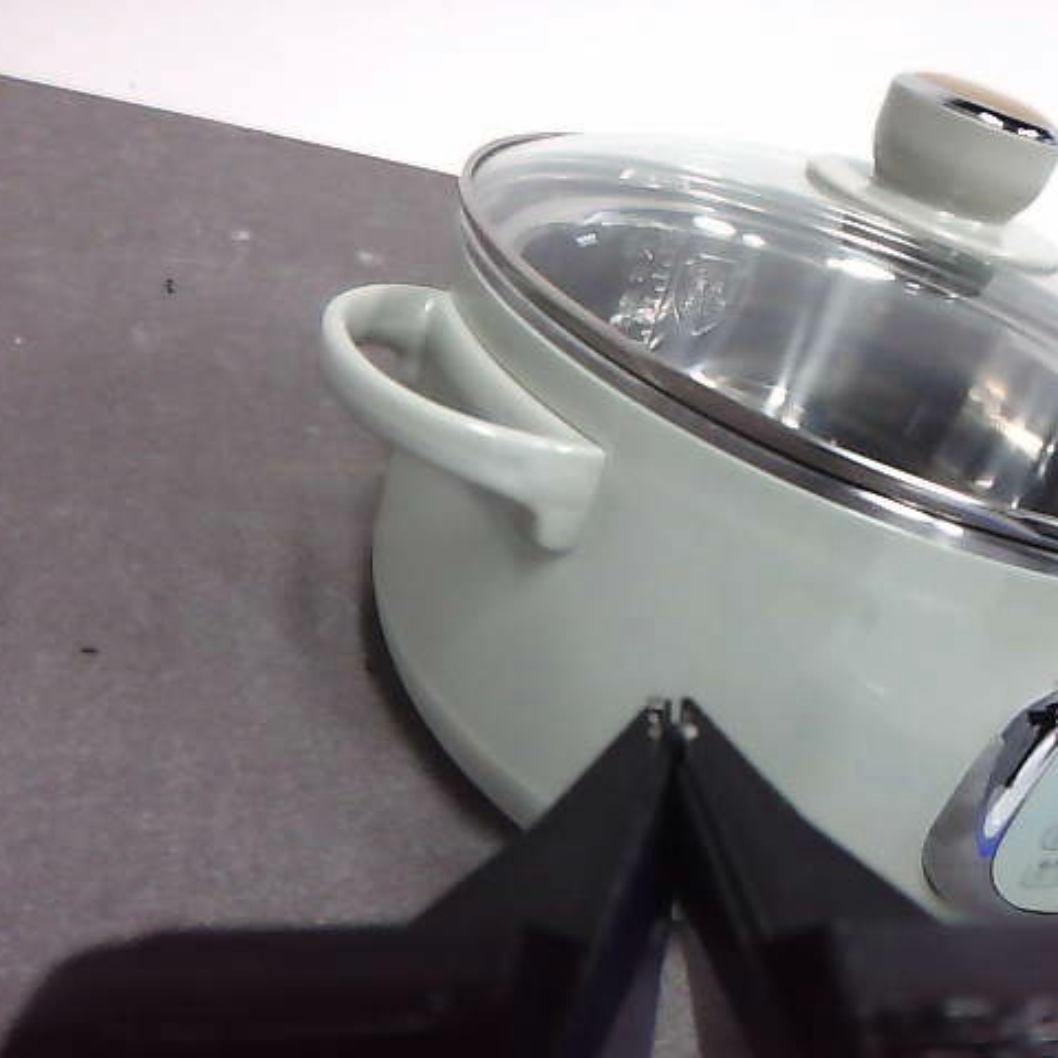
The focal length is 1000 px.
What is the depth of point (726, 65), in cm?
74.9
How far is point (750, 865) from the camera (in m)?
0.087
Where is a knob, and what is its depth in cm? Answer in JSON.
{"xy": [959, 148], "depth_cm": 23.3}
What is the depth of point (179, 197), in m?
0.540
